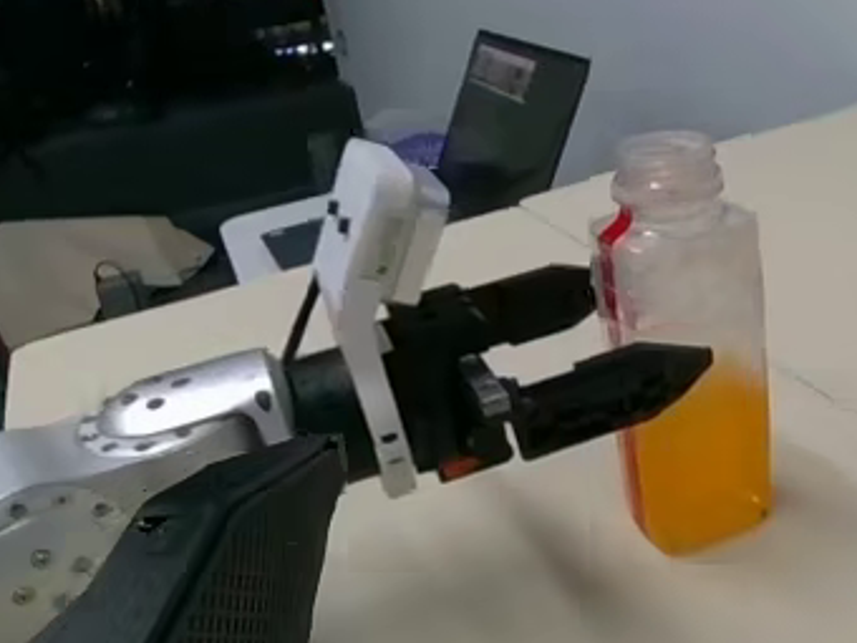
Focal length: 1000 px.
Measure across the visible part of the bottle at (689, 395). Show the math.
True size ≈ 16.1 cm
Edge pixels: (665, 135), (704, 549)
Size in pixels = √((704 − 665)² + (549 − 135)²) = 416 px
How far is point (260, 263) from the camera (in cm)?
102.9
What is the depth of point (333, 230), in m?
0.313
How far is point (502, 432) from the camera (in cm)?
33.6
